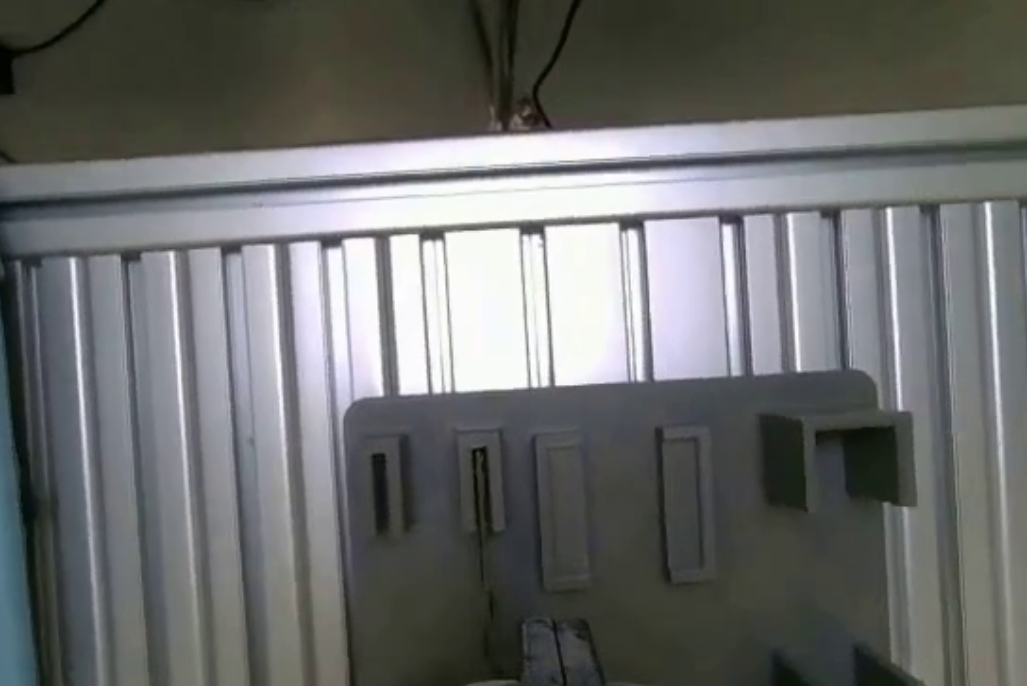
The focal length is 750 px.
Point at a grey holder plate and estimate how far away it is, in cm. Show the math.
Location: (627, 509)
Endpoints: (345, 549), (882, 541)
Size in the image = sqrt((882 - 345)**2 + (549 - 541)**2) = 537 px
Real size ~ 20.8 cm
Distance = focal length * real size / size in the image = 750 * 20.8 / 537 = 29.1 cm
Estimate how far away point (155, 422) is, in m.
0.294
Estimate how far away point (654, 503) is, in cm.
28.5
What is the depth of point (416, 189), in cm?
29.6
